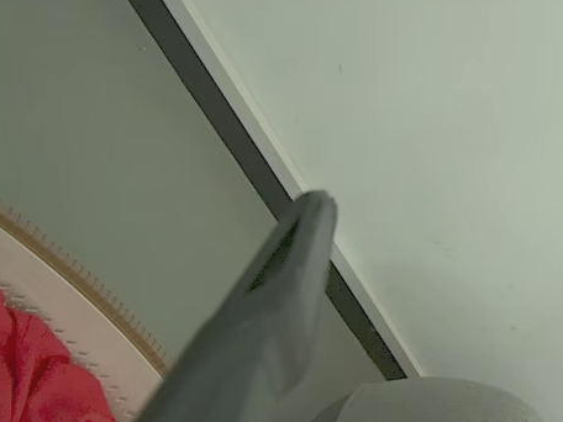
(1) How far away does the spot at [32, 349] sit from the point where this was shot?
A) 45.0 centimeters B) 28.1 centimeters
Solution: A
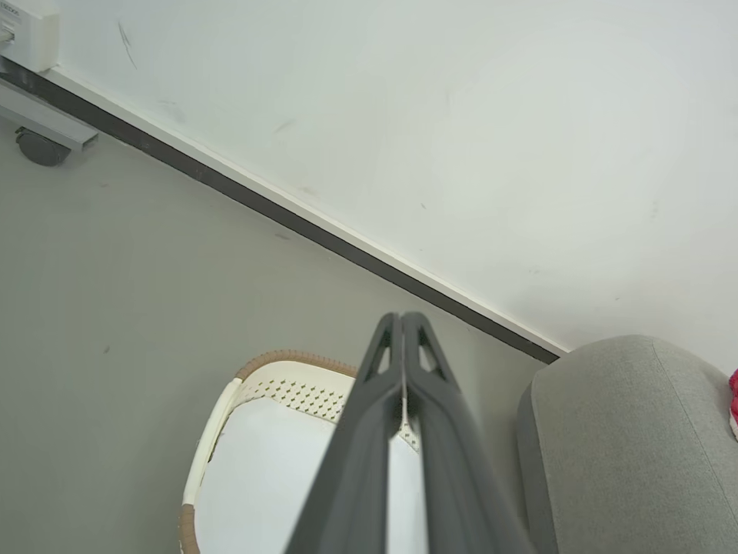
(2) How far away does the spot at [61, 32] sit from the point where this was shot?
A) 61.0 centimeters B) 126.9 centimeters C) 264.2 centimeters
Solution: A
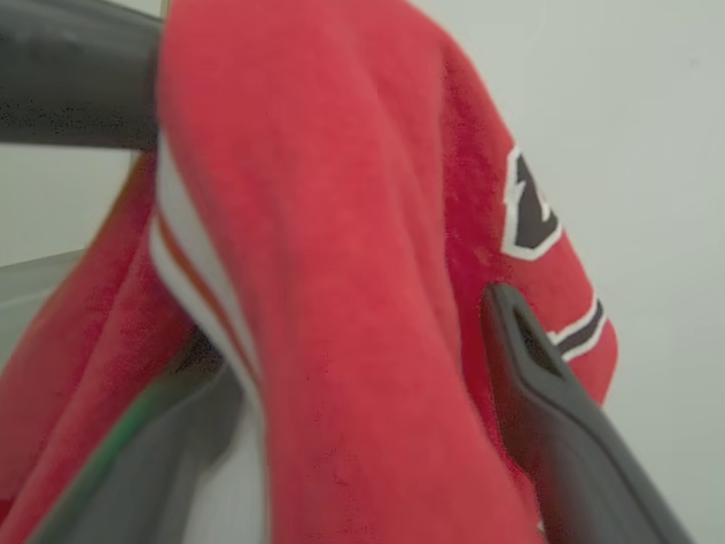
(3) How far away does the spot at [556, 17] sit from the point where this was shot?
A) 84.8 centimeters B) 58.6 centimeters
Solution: B
